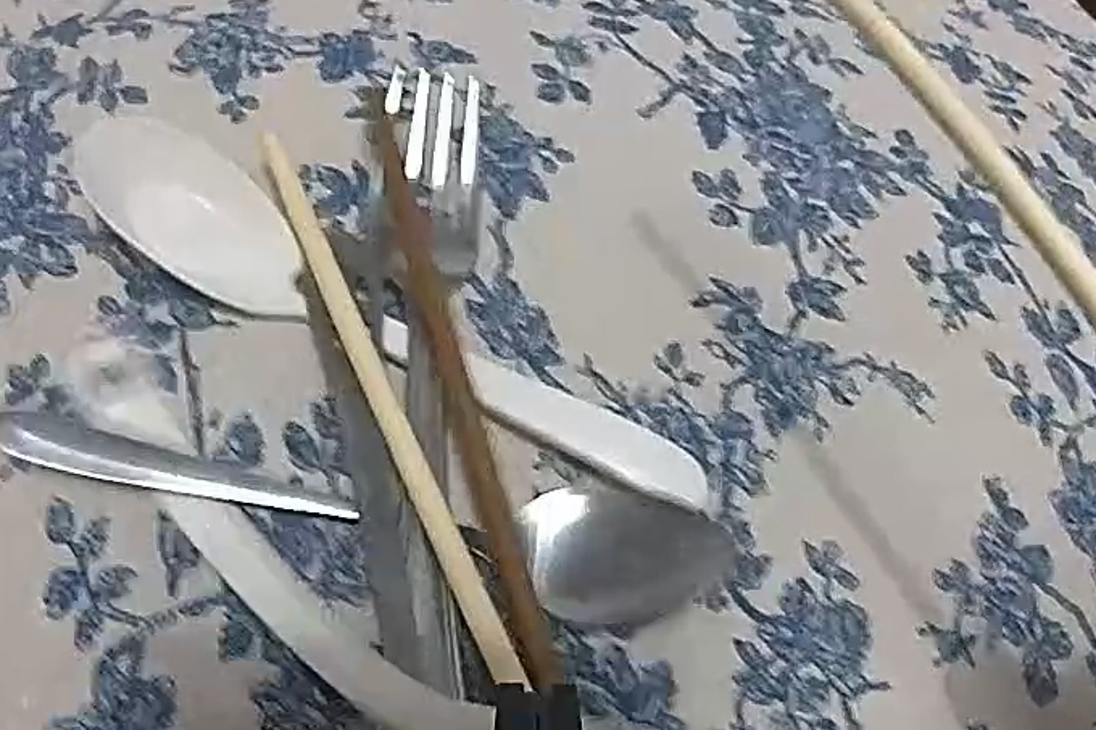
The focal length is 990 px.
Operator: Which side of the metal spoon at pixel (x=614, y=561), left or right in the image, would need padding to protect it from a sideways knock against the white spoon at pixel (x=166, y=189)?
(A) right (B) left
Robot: (B) left
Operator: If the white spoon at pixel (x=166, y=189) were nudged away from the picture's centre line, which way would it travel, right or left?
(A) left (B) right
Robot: (A) left
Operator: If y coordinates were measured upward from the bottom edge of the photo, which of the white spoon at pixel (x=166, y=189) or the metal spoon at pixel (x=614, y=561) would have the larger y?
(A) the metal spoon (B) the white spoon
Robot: (B) the white spoon
